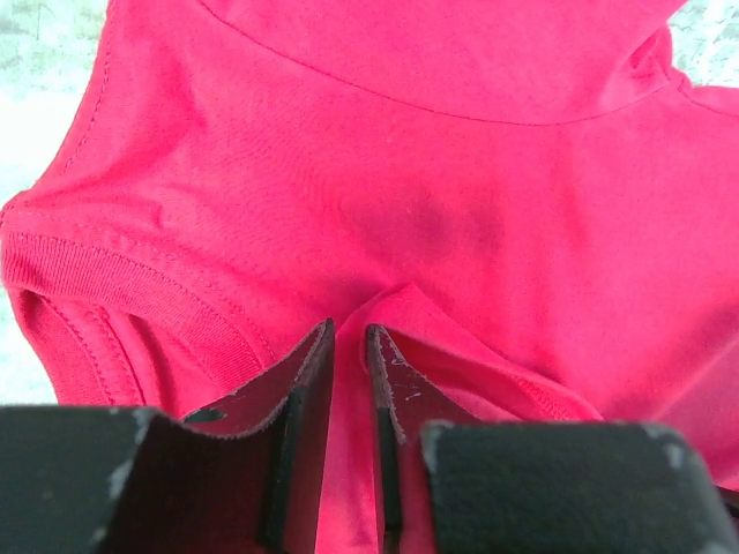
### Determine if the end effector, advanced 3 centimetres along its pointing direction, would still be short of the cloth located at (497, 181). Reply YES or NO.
YES

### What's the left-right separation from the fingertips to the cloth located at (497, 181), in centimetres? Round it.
Looks like 6 centimetres to the right.

